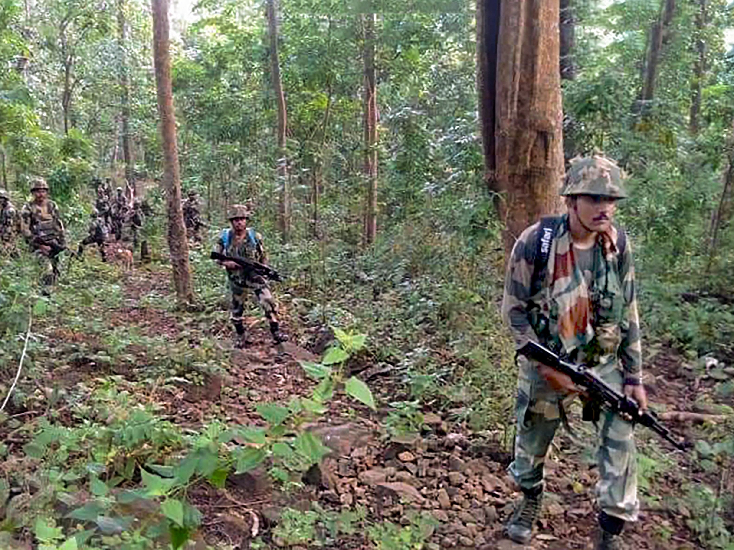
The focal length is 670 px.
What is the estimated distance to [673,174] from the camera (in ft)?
33.2

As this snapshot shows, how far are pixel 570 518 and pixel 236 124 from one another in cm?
1575

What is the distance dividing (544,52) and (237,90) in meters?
14.0

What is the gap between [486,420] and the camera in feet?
15.2

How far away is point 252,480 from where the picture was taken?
3829 millimetres

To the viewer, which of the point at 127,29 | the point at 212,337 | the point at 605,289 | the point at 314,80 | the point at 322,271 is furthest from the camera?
the point at 127,29

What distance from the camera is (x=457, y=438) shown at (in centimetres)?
453

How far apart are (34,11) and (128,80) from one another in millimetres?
3262

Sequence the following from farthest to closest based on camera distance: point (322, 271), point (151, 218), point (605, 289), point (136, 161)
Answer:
point (136, 161) > point (151, 218) > point (322, 271) > point (605, 289)

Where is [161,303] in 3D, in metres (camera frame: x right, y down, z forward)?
(-2.94, 0.40, 9.65)

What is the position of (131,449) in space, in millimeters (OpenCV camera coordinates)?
(-1366, 1016, 3915)

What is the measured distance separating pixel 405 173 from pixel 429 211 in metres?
2.38

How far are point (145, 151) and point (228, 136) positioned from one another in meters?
9.06

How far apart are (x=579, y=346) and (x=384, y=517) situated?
1.42m

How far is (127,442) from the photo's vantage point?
11.7 feet

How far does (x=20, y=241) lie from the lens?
9382mm

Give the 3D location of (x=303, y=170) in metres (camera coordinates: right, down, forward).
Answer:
(-1.36, -2.25, 14.56)

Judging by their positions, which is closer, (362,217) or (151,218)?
(362,217)

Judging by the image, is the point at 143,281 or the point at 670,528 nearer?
the point at 670,528

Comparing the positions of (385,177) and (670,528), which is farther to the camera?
(385,177)

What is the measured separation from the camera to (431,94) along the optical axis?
1531 centimetres

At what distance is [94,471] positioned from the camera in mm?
3485

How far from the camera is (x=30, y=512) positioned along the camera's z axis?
3.25 m
